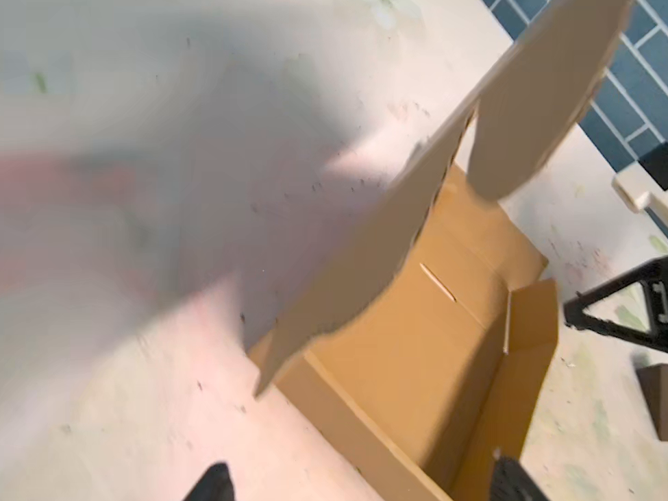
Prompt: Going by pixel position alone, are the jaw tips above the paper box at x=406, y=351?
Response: no

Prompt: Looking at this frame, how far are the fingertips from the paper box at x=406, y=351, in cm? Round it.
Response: 23 centimetres

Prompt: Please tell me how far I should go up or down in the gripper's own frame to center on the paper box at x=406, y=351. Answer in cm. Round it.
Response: 14 centimetres down

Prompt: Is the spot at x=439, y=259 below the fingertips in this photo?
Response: no

